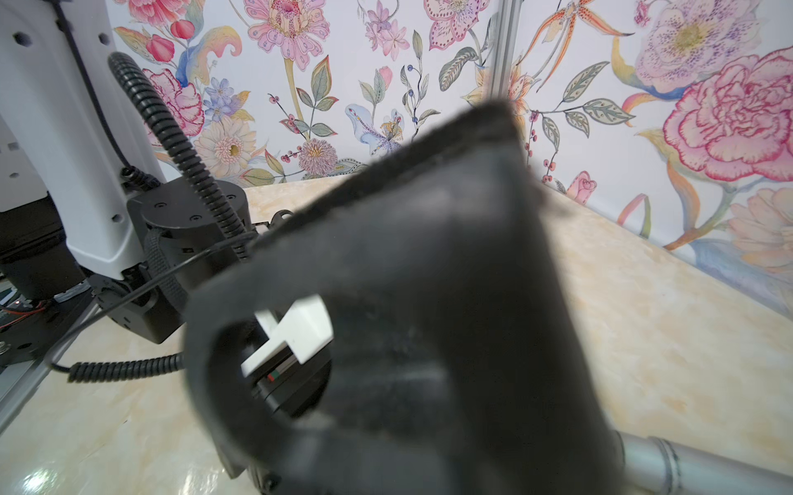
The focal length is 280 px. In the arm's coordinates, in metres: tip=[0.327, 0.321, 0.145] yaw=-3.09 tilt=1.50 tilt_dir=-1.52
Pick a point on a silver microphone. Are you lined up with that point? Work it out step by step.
Silver microphone: pixel (703, 469)
Going straight down, the gripper lands: below the image
Error right in the image ≈ 0.181 m
Error up in the image ≈ 0.021 m
Image right, in the arm's axes = (cos(yaw), sin(yaw)) = (cos(-3.09), sin(-3.09)) = (-0.999, -0.052)
Image up, in the arm's axes = (-sin(yaw), cos(yaw)) = (0.052, -0.999)
Move = error right × image right + error up × image up = 0.181 × (-0.999, -0.052) + 0.021 × (0.052, -0.999) = (-0.180, -0.030) m
Target = tip + move = (0.327, 0.321) + (-0.180, -0.030) = (0.147, 0.291) m
Length of the move = √((-0.180)² + (-0.030)²) = 0.182 m
Lined up (within 0.02 m)? 0.182 ≥ 0.02, so no
